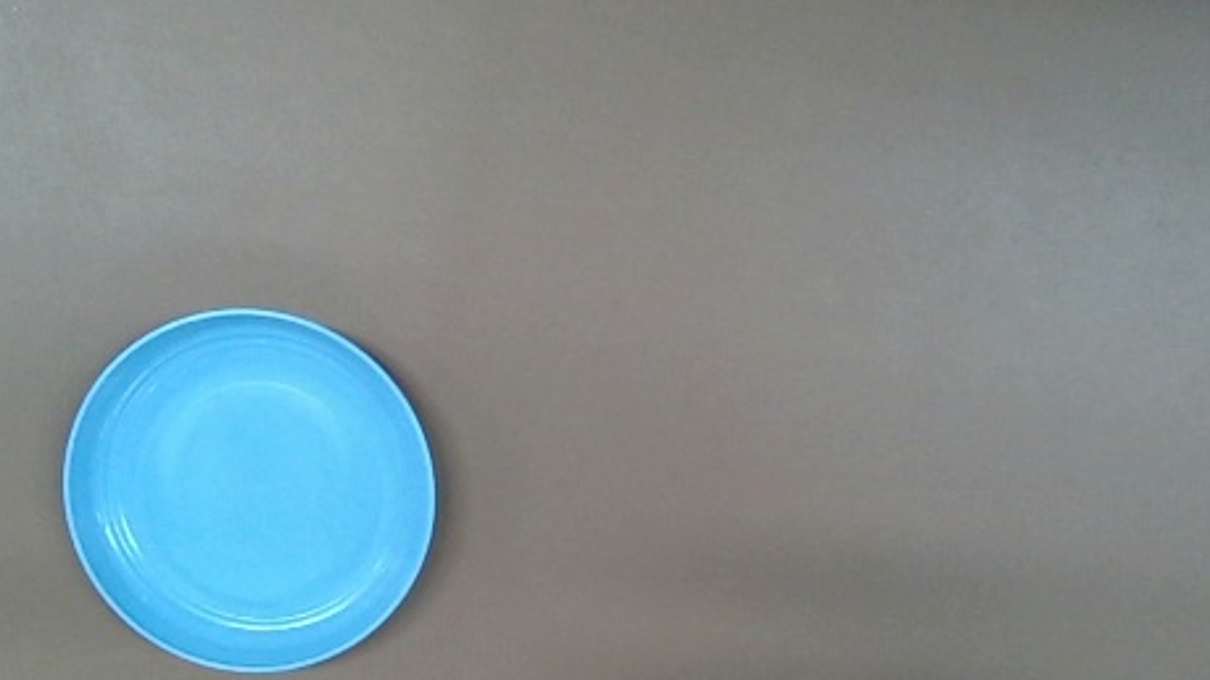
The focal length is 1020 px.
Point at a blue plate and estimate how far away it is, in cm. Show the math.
Location: (249, 473)
Edge pixels: (64, 490), (433, 490)
Span in pixels = 433 - 64 = 369 px
Actual span ≈ 19.8 cm
Depth = focal length · actual span / span in pixels = 1020 · 19.8 / 369 = 54.7 cm
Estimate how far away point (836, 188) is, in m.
0.550
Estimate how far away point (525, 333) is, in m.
0.558
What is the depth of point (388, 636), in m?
0.581
